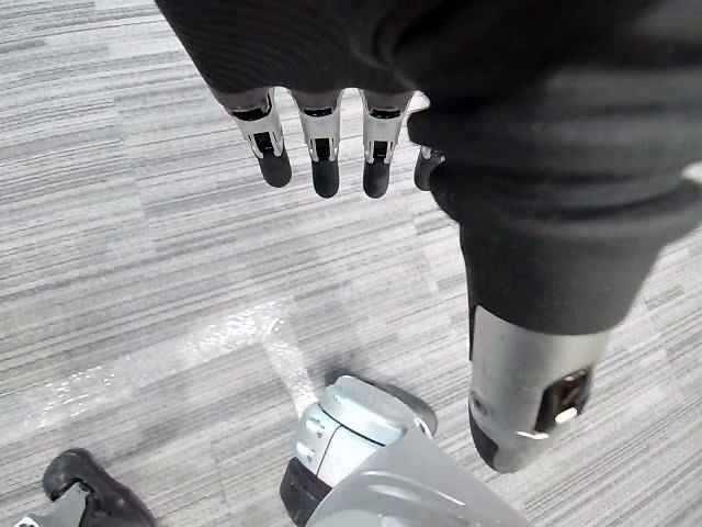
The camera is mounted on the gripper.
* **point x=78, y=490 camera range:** 41.4 cm.
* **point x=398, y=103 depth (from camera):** 13.4 cm.
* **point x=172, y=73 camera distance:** 54.7 cm.
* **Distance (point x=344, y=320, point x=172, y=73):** 49.5 cm.
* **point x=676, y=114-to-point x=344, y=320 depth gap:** 50.1 cm.
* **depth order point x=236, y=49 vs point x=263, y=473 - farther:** Point x=263, y=473.
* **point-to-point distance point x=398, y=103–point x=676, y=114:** 10.5 cm.
